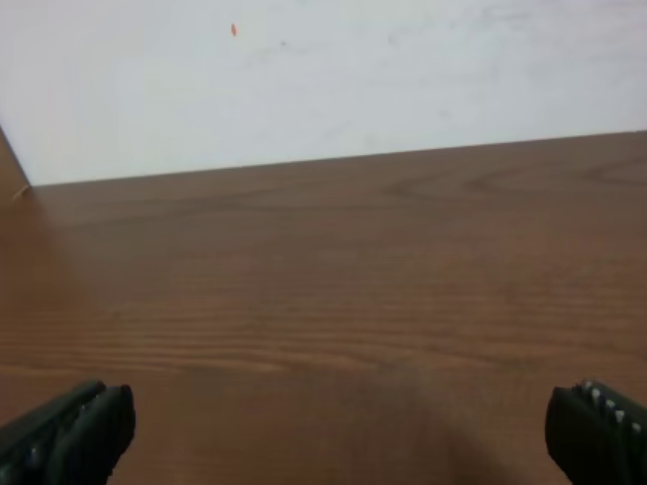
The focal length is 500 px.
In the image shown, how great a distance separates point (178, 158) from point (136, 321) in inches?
12.12

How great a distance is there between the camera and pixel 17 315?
44.5cm

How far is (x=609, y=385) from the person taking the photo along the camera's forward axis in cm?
28.1

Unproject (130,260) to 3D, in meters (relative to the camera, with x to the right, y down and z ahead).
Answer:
(-0.190, 0.018, 0.495)

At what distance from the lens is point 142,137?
0.650m

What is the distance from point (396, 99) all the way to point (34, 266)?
432 millimetres

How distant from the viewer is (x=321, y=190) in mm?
555

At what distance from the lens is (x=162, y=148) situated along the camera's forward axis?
0.654 metres

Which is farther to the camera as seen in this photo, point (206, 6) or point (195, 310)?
point (206, 6)

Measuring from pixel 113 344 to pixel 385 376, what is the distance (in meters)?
0.215

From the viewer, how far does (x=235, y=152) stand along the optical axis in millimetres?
643

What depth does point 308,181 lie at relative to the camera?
585 mm

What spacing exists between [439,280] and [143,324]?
239 mm

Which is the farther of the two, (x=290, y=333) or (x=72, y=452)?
(x=290, y=333)

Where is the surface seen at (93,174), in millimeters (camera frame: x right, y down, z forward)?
(-317, -95, 692)

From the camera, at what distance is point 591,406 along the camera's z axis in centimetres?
9.0

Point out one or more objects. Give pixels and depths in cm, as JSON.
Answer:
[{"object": "white wall", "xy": [384, 52], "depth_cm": 54.9}]

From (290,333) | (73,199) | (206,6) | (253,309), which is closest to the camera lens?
(290,333)
